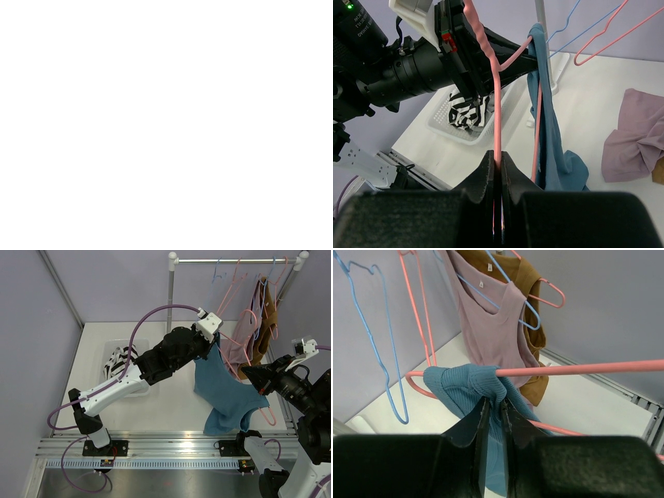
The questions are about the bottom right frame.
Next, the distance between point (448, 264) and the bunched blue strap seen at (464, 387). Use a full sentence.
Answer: The real-world distance between point (448, 264) and the bunched blue strap seen at (464, 387) is approximately 0.451 m.
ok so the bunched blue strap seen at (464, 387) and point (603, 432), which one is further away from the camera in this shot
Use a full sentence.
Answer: Between the bunched blue strap seen at (464, 387) and point (603, 432), the one lying at greater depth is point (603, 432).
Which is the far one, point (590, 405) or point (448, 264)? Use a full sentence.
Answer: Comparing how far point (590, 405) and point (448, 264) are from the camera, the farther is point (590, 405).
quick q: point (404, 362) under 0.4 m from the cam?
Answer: Nope
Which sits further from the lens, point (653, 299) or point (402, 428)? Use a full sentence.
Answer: Depth comparison of point (402, 428) and point (653, 299): the farther is point (402, 428).
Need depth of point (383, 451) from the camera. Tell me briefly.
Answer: The camera is separated from point (383, 451) by 0.033 m.
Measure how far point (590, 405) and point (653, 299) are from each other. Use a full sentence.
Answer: The real-world distance between point (590, 405) and point (653, 299) is approximately 0.307 m.
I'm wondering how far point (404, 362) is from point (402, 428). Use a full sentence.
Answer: The direct distance between point (402, 428) and point (404, 362) works out to 0.229 m.
